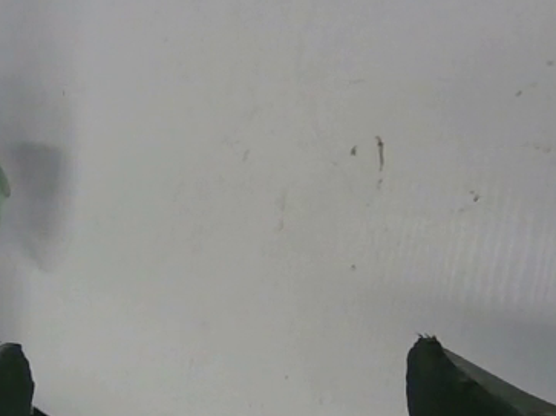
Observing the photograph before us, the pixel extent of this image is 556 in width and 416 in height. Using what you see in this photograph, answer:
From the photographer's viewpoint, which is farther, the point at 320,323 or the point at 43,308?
the point at 43,308

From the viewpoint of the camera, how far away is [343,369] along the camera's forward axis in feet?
1.066

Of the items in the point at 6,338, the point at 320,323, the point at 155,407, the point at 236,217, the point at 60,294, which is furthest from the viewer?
the point at 6,338

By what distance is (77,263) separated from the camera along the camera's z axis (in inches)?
19.53

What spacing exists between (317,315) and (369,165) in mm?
80

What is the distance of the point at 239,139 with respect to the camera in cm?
38.9

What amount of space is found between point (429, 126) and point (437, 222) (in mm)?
46

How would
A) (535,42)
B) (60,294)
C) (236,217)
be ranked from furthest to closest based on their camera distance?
(60,294)
(236,217)
(535,42)

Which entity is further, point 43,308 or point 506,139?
point 43,308

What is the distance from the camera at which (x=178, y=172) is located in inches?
16.57

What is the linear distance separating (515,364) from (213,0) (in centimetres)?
28.1

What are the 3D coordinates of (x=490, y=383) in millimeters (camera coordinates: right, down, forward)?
(36, 30, 113)

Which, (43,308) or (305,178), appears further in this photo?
(43,308)

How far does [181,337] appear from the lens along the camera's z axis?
1.347ft

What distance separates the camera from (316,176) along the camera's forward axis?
351 millimetres

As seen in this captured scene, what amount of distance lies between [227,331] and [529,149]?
7.50 inches

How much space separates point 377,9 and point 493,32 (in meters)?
0.064

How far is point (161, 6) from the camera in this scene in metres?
0.455

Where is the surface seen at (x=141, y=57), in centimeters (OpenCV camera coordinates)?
(-9.6, -10.4, 46.1)

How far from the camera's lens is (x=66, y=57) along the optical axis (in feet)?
1.728

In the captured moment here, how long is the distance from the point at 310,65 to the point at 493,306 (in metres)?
0.163

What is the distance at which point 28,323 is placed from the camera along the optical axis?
0.545 m

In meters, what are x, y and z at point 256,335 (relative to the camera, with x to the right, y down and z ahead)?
(-0.013, 0.071, 0.365)
